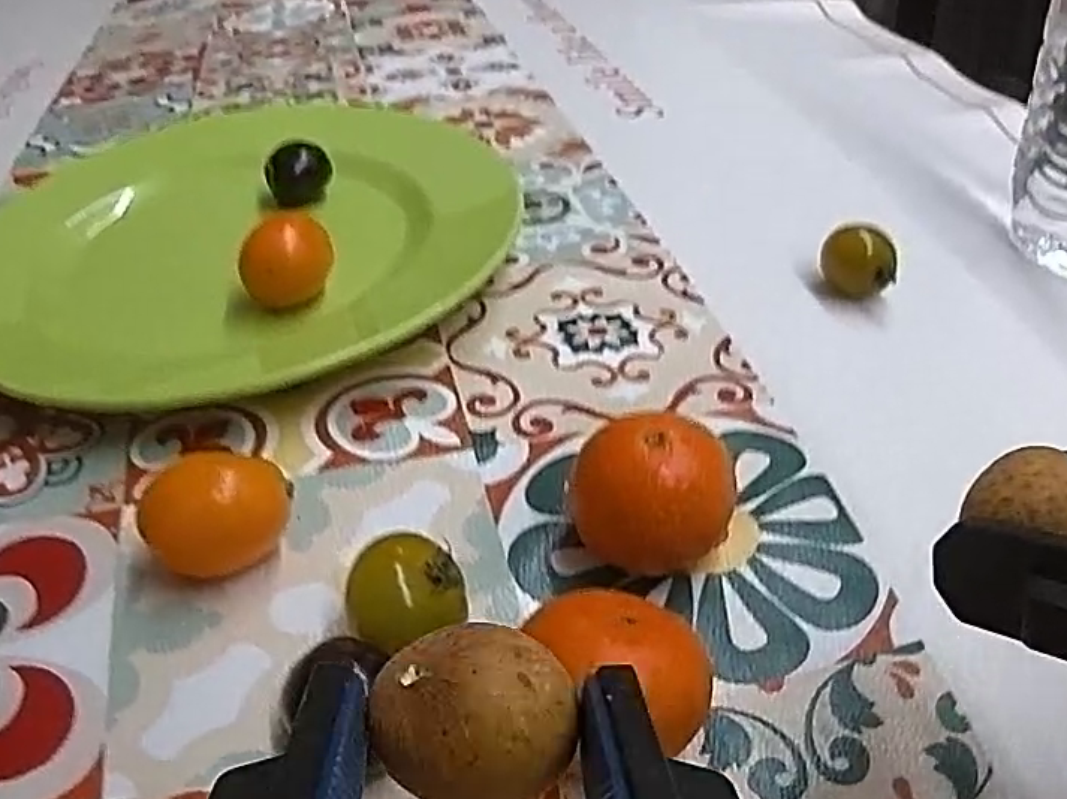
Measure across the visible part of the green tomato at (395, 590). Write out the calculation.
Actual span ≈ 2.6 cm
Opposite edges: (344, 614), (455, 563)
Apparent span = √((455 − 344)² + (614 − 563)²) = 122 px
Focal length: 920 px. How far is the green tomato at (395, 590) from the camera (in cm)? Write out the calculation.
Depth = focal length × actual span / apparent span = 920 × 2.6 / 122 = 19.6 cm
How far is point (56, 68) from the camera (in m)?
0.569
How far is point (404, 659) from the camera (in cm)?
12.1
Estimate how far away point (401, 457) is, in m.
0.252
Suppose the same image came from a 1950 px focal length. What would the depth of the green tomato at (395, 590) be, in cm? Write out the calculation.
Depth = focal length × actual span / apparent span = 1950 × 2.6 / 122 = 41.6 cm
